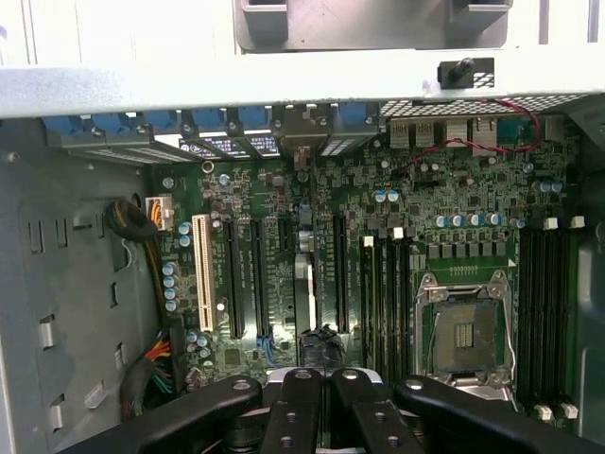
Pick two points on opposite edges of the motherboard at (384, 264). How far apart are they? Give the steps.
True span ~ 31.5 cm
Endpoints: (162, 257), (572, 271)
Span in pixels = sqrt((572 - 162)**2 + (271 - 257)**2) = 410 px
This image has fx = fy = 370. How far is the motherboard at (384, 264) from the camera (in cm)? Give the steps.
Distance = focal length * true span / span in pixels = 370 * 31.5 / 410 = 28.4 cm
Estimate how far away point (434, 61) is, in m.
0.126
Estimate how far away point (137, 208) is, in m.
0.244
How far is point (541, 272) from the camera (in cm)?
28.5
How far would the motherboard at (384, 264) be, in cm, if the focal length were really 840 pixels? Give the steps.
Distance = focal length * true span / span in pixels = 840 * 31.5 / 410 = 64.5 cm
